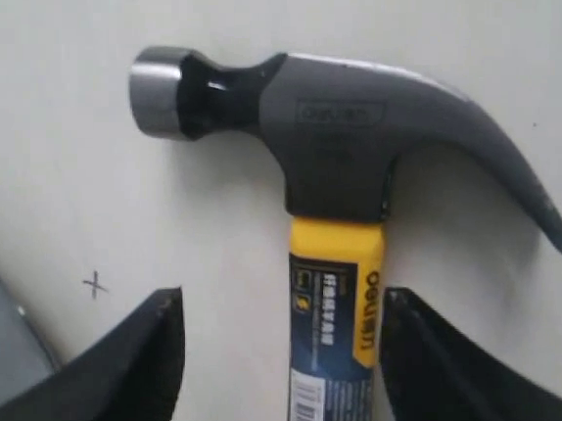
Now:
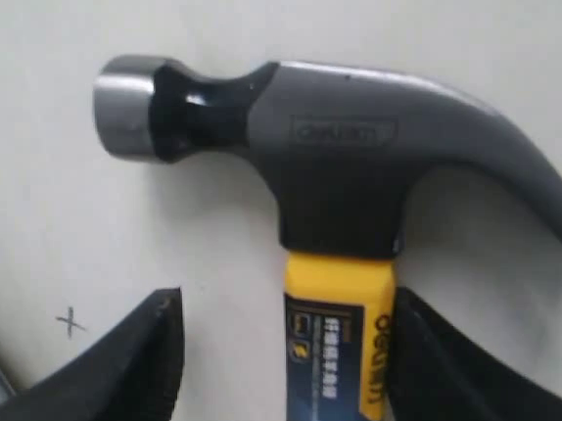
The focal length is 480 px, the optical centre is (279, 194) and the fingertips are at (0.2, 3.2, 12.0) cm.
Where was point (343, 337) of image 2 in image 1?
[339, 291]
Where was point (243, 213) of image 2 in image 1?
[254, 185]
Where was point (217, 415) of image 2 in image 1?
[228, 366]
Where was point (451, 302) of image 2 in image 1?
[433, 262]
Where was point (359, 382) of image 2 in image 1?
[353, 330]
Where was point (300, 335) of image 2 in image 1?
[302, 289]
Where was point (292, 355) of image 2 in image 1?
[295, 307]
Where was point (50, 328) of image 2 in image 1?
[77, 291]
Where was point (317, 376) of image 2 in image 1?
[317, 325]
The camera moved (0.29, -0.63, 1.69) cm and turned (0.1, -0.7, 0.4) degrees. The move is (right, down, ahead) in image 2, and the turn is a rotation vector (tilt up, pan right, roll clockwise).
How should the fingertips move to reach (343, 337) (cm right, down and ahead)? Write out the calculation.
In image 1: (339, 291)
Lens distortion: small
With the camera's turn undone = (339, 291) rotated by (-0.1, 0.7, -0.4) degrees = (346, 292)
Parallax in y = 292 − 337 = -45 px
Pixels from centre = 292 − 194 = 98 px
Depth = (focal length × move down − pixels from centre × move ahead) ÷ parallax = (480 × (-0.63) − 98 × 1.69) ÷ (-45) = (-302.4 − 165.62) ÷ (-45) = -468.02 ÷ (-45) = 10.4 cm
Right of the camera = (x − centre x) × depth ÷ focal length = (343 − 279) × 10.4 ÷ 480 = 1.4 cm
Down from the camera = (y − centre y) × depth ÷ focal length = (337 − 194) × 10.4 ÷ 480 = 3.1 cm
Offset = (right, down, depth) − fingertips = (1.4, 3.1, 10.4) − (0.2, 3.2, 12.0) = (1.2, -0.1, -1.6) cm
Is that point where the fingertips would close? yes
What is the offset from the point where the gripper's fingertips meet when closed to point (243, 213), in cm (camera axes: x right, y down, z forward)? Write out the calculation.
In image 1: (254, 185)
Lens distortion: small
With the camera's turn undone = (254, 185) rotated by (-0.1, 0.7, -0.4) degrees = (260, 186)
Parallax in y = 186 − 213 = -27 px
Pixels from centre = 186 − 194 = -8 px
Depth = (focal length × move down − pixels from centre × move ahead) ÷ parallax = (480 × (-0.63) − (-8) × 1.69) ÷ (-27) = (-302.4 − (-13.52)) ÷ (-27) = -288.88 ÷ (-27) = 10.7 cm
Right of the camera = (x − centre x) × depth ÷ focal length = (243 − 279) × 10.7 ÷ 480 = -0.8 cm
Down from the camera = (y − centre y) × depth ÷ focal length = (213 − 194) × 10.7 ÷ 480 = 0.4 cm
Offset = (right, down, depth) − fingertips = (-0.8, 0.4, 10.7) − (0.2, 3.2, 12.0) = (-1.0, -2.8, -1.3) cm
Is that point where the fingertips would close? no
